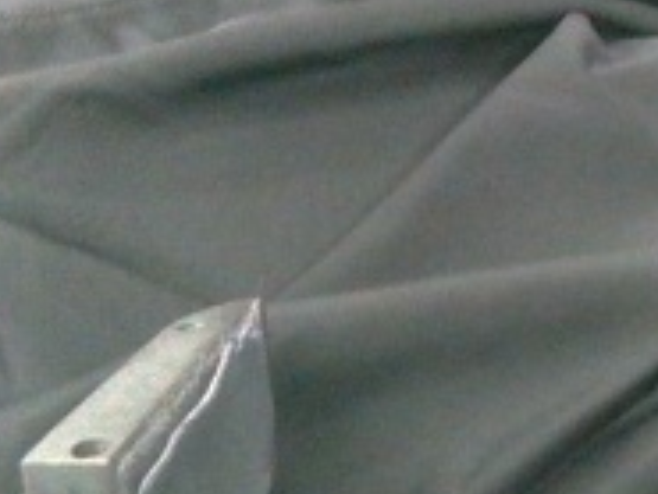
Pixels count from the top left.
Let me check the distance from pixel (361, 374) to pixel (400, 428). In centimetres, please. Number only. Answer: 1.1
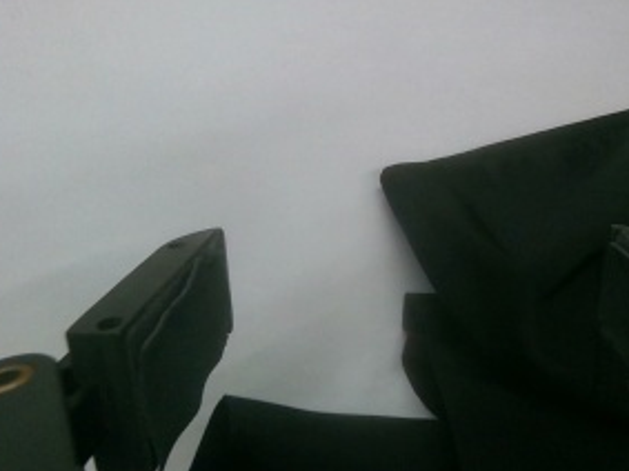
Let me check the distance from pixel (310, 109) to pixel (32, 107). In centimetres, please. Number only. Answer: 9.9
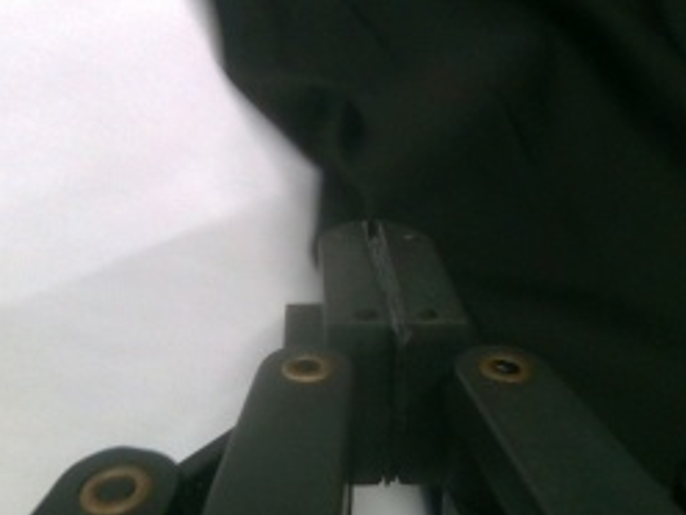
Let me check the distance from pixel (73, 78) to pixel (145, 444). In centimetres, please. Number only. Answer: 7.7
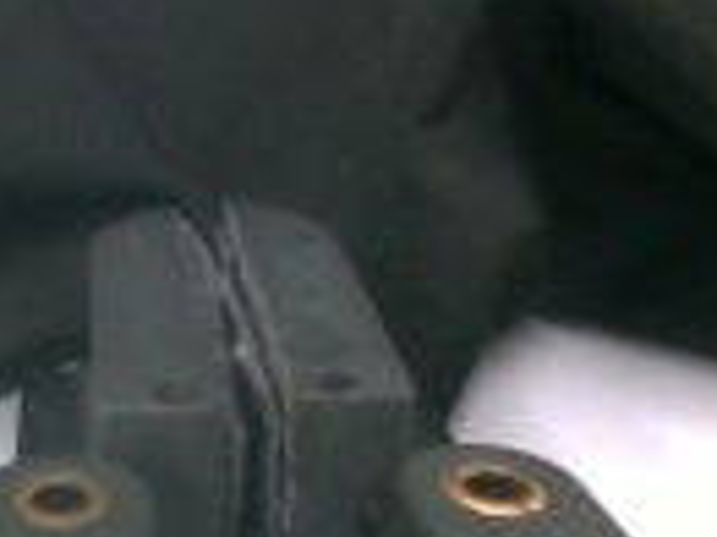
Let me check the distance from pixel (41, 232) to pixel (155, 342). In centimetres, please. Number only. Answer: 5.8
